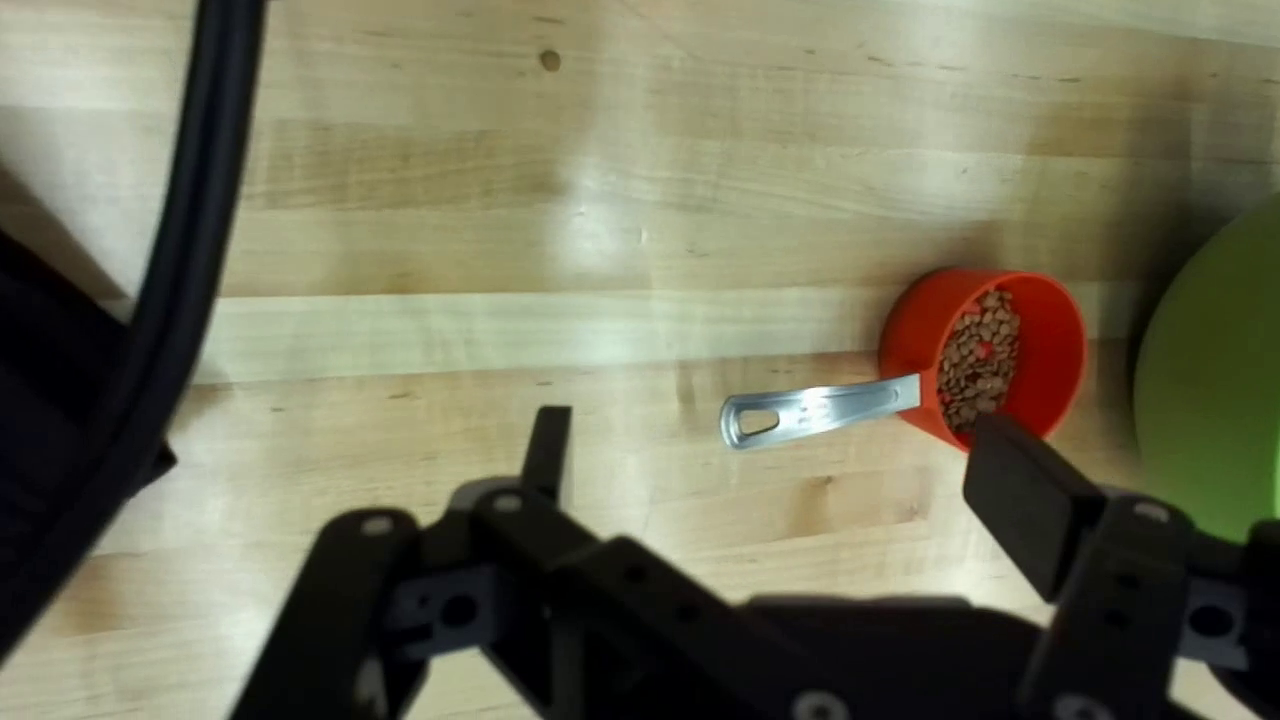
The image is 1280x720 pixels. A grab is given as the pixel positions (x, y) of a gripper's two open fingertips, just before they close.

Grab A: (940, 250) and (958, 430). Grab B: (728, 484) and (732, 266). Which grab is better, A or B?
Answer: A

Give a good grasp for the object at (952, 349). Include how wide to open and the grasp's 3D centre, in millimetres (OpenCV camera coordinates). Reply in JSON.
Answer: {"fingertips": [[908, 255], [930, 457]], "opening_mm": 87, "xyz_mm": [112, 0, 295]}

